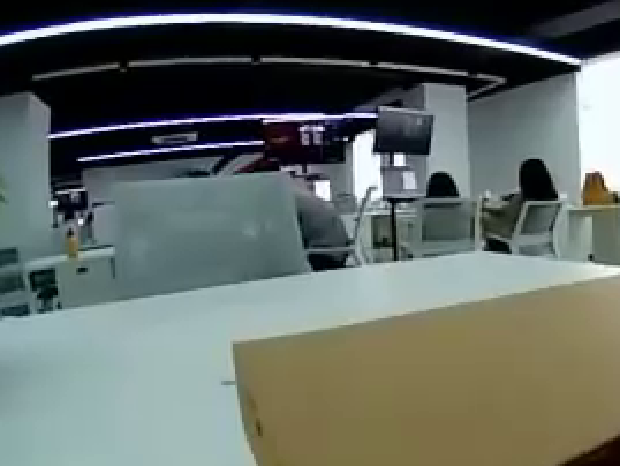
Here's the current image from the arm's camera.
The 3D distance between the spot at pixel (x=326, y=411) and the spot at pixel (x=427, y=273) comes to 0.84 metres.
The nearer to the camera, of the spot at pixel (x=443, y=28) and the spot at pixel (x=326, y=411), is the spot at pixel (x=326, y=411).
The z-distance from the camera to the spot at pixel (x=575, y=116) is 4.99 metres.
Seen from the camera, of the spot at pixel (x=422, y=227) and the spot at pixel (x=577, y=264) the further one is the spot at pixel (x=422, y=227).
